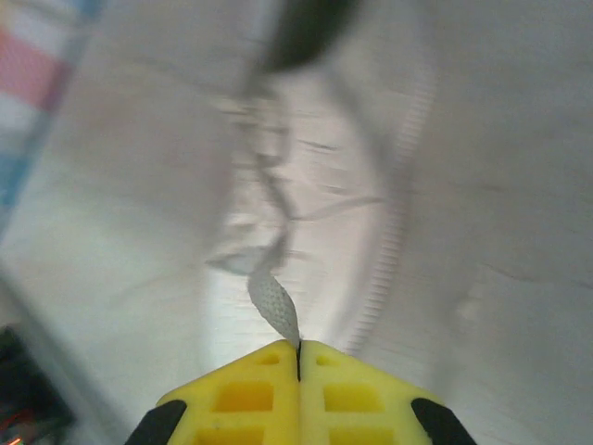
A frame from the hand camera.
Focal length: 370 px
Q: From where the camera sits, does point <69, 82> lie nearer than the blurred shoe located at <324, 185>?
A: no
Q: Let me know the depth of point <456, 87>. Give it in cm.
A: approx. 23.4 cm
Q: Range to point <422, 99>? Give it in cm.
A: approx. 24.5 cm
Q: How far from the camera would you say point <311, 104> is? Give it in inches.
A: approx. 11.6 in
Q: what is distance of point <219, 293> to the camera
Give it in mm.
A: approx. 298 mm
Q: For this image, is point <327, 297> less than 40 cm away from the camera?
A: yes
